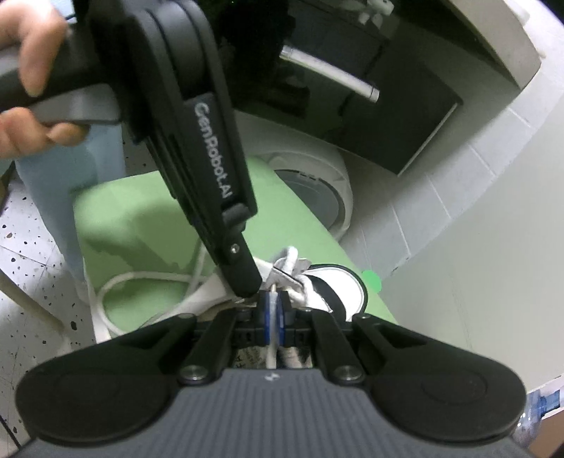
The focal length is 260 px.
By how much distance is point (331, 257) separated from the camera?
34.8 centimetres

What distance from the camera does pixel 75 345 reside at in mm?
396

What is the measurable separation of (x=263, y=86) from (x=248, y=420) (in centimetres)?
37.0

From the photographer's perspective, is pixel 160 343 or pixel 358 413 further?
pixel 160 343

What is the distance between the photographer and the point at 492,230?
0.26m

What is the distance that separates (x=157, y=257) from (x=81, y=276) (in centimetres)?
26.9

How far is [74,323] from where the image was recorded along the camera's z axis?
0.42 meters

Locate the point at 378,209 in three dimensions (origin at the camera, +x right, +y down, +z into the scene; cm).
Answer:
(22.3, -5.1, 51.8)

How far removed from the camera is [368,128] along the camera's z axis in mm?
374

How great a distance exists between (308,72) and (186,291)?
0.31m

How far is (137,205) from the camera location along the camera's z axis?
0.28 metres

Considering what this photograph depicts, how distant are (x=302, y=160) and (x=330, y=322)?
1.329 feet

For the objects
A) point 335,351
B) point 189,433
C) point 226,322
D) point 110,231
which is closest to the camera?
point 189,433

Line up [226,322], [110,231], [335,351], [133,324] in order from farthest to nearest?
[110,231] → [133,324] → [226,322] → [335,351]

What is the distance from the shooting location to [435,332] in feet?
1.02

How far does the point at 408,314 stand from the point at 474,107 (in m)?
0.37

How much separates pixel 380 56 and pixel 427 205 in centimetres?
25.7

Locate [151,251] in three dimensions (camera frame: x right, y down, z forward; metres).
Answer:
(-0.128, 0.018, 0.254)

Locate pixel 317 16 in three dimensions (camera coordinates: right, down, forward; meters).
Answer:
(0.056, -0.272, 0.239)

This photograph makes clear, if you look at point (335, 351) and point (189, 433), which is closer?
point (189, 433)

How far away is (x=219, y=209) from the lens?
0.09m

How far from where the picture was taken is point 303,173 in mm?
463

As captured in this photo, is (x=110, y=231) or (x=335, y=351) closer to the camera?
(x=335, y=351)
